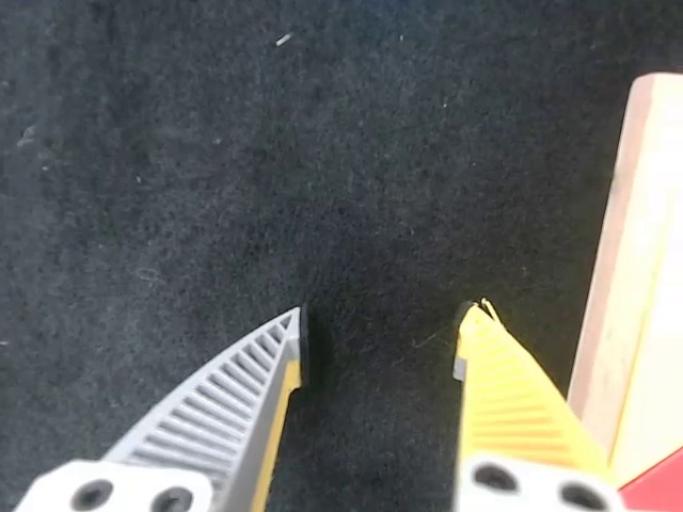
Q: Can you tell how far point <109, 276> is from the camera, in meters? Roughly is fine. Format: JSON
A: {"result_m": 0.14}
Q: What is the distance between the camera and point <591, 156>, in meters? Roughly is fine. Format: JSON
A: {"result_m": 0.14}
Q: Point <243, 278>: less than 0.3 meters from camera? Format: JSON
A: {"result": true}
